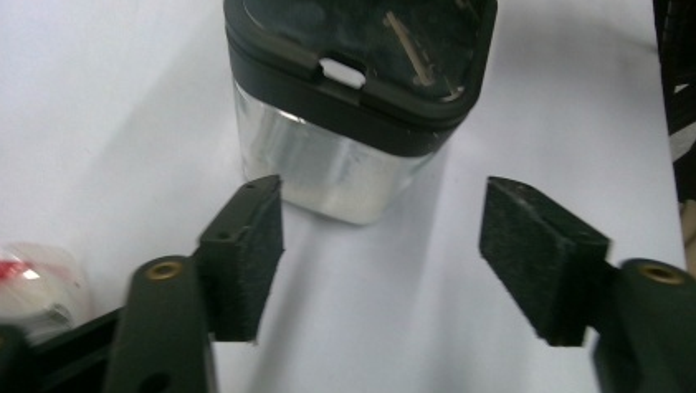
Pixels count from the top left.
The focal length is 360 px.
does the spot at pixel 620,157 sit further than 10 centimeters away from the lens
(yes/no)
yes

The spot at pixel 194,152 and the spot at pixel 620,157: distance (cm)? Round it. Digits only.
25

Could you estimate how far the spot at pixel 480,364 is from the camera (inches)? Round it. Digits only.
6

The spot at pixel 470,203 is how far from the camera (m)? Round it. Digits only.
0.18

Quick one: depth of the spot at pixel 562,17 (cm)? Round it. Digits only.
26

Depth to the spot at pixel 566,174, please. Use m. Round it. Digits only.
0.20

